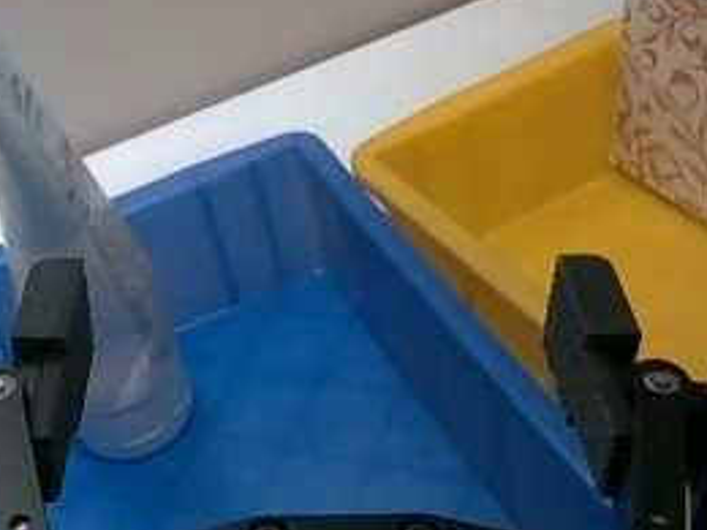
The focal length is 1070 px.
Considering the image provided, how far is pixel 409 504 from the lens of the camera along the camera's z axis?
0.35 meters

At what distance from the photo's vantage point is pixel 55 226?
304 mm

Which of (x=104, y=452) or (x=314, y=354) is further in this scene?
(x=314, y=354)

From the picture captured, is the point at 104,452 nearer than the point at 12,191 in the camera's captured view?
No

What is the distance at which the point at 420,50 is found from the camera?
24.07 inches

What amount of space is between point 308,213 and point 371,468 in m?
0.11

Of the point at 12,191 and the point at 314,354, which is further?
the point at 314,354

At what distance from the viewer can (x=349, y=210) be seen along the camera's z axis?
37.5 cm

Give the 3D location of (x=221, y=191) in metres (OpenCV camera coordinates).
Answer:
(-0.051, -0.028, 0.407)

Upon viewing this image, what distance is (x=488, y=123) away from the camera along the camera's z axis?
0.43 meters

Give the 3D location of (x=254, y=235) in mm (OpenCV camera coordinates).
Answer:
(-40, -12, 424)

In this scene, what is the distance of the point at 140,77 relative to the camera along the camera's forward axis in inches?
22.12

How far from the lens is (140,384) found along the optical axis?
35.2cm

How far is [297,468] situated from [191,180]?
0.11 metres

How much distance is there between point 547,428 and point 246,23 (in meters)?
0.35

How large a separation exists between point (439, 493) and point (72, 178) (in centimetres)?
15.4

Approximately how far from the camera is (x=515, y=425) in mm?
311

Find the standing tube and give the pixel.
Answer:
(63, 243)
